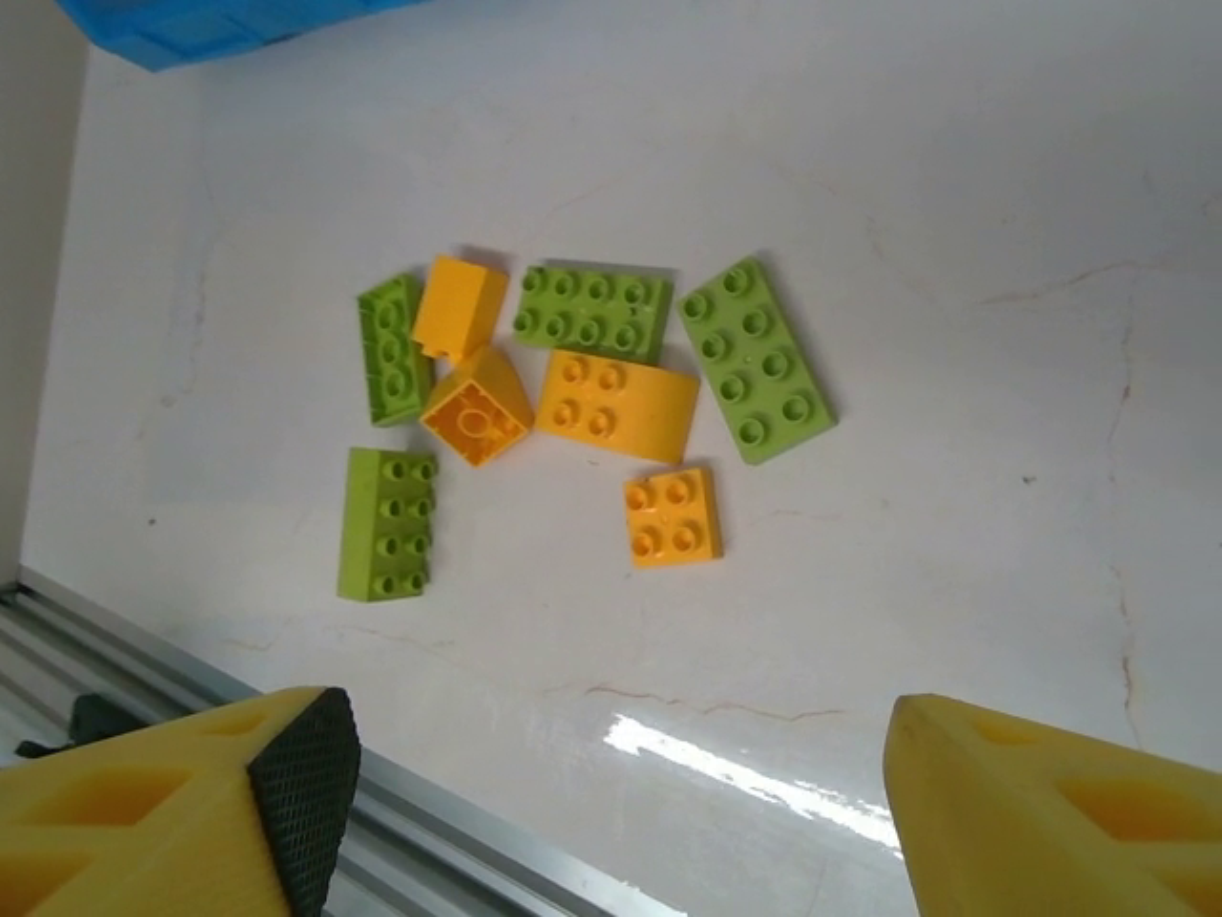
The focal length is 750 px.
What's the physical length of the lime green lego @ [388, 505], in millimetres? roughly 61 millimetres
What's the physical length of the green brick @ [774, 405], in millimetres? roughly 64 millimetres
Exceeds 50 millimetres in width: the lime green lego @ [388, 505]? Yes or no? no
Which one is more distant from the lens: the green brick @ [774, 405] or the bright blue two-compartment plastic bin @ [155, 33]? the bright blue two-compartment plastic bin
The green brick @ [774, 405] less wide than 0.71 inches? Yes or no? no
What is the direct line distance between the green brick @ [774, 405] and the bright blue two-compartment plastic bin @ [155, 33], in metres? roughly 0.393 metres
